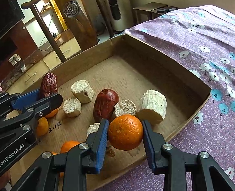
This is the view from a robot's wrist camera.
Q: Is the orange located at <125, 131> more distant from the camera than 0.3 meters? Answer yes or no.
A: No
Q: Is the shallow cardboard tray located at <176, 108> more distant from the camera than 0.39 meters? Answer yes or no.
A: No
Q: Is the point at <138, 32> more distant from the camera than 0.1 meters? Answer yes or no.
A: Yes
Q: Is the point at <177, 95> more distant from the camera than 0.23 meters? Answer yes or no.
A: No
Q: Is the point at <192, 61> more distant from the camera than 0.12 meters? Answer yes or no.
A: Yes
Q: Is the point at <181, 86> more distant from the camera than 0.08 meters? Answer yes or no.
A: Yes
